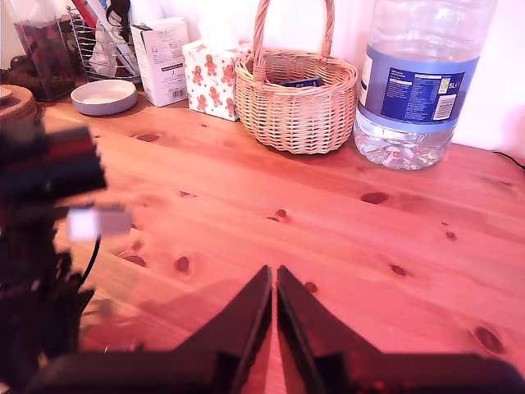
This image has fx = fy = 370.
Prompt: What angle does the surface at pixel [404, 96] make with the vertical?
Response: 0°

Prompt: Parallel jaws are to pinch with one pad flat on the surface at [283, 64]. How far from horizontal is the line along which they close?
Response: 3°

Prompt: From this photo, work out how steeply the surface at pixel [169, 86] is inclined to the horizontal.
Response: 87°

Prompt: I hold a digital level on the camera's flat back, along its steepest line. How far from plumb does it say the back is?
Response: 38°

